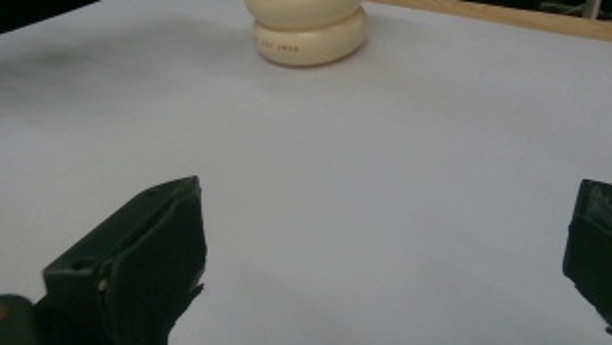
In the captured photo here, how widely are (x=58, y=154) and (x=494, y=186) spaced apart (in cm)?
28.4

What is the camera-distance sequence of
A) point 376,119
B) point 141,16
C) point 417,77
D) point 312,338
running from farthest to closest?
point 141,16, point 417,77, point 376,119, point 312,338

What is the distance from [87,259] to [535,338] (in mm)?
161

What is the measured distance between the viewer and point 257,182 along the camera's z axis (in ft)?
0.84

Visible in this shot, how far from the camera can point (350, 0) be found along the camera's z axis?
0.34 metres

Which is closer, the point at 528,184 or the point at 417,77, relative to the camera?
the point at 528,184

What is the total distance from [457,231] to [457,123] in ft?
0.32

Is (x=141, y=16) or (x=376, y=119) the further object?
(x=141, y=16)

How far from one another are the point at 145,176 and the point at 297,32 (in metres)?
0.16

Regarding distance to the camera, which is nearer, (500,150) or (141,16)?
(500,150)

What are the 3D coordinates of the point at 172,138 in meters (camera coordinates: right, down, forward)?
(-0.091, -0.023, 0.305)

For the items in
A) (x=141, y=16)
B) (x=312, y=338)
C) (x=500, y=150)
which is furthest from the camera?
(x=141, y=16)

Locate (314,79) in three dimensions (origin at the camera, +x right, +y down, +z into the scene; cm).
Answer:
(0.8, -7.4, 34.6)

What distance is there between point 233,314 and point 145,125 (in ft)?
0.61

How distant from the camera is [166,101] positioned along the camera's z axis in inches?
13.76

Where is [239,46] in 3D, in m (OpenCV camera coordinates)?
(-0.062, -0.122, 0.420)

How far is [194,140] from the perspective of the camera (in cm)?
29.9

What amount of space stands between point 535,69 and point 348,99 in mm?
146

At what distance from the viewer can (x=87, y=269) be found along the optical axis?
2.47 inches

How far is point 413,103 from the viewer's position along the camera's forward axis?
299 millimetres

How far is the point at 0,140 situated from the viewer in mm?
335

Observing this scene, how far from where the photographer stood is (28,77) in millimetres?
422

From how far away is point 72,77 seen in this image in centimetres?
41.0
